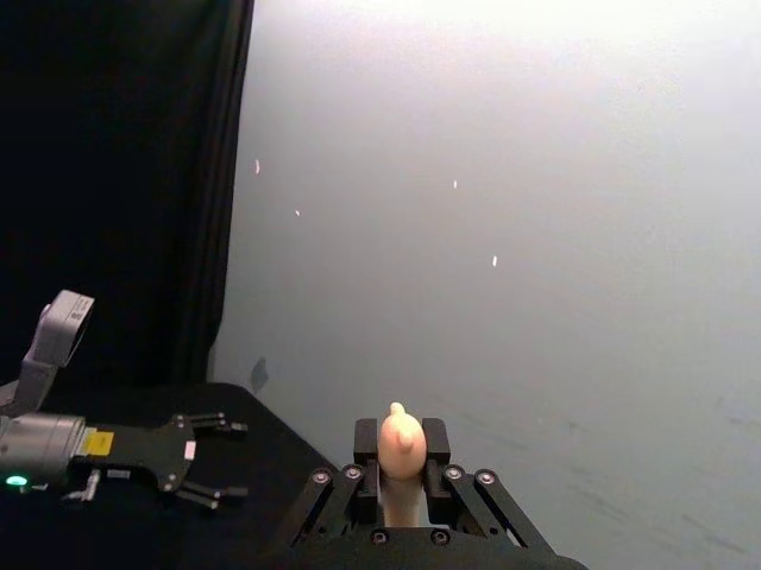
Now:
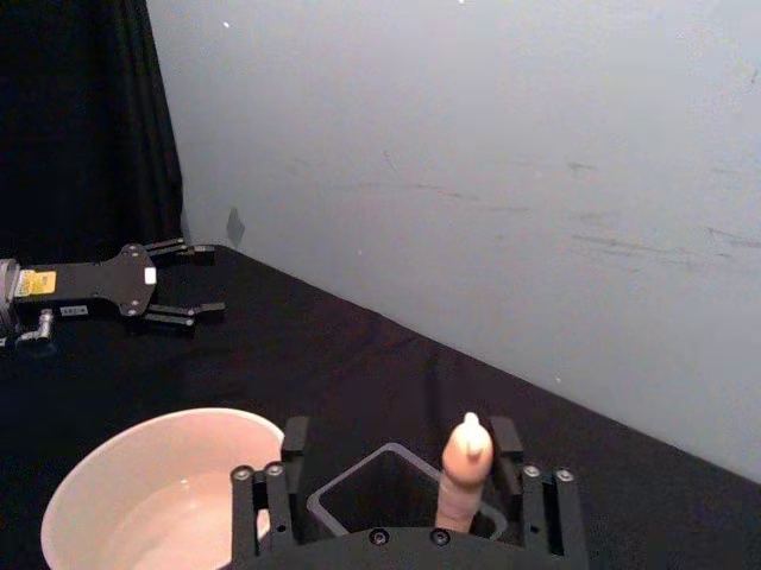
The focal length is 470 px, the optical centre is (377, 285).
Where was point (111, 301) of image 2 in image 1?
[152, 471]
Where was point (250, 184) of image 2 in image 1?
[283, 342]
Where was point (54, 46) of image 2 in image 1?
[151, 195]
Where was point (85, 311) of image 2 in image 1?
[126, 476]
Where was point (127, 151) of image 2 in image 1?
[182, 285]
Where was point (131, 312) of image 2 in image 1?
[167, 487]
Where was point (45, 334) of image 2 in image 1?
[90, 496]
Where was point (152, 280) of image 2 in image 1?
[191, 456]
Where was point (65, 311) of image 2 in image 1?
[111, 474]
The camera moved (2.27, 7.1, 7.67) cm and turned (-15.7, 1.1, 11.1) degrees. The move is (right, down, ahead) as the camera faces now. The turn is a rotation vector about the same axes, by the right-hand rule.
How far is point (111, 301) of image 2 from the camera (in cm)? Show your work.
Same point in image 1: (152, 471)
Lens distortion: small
With the camera's turn undone = (152, 471) rotated by (15.7, -1.1, -11.1) degrees = (184, 372)
Shift in x = 184 - 111 = 73 px
Pixels from centre = 184 - 377 = -193 px
Depth = (focal length × move right - pixels from centre × move ahead) / shift = (470 × 2.27 - (-193) × 7.67) / 73 = (1066.9 - (-1480.31)) / 73 = 2547.21 / 73 = 34.9 cm
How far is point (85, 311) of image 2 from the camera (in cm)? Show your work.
Same point in image 1: (126, 476)
Lens distortion: small
With the camera's turn undone = (126, 476) rotated by (15.7, -1.1, -11.1) degrees = (162, 381)
Shift in x = 162 - 85 = 77 px
Pixels from centre = 162 - 377 = -215 px
Depth = (focal length × move right - pixels from centre × move ahead) / shift = (470 × 2.27 - (-215) × 7.67) / 77 = (1066.9 - (-1649.05)) / 77 = 2715.95 / 77 = 35.3 cm
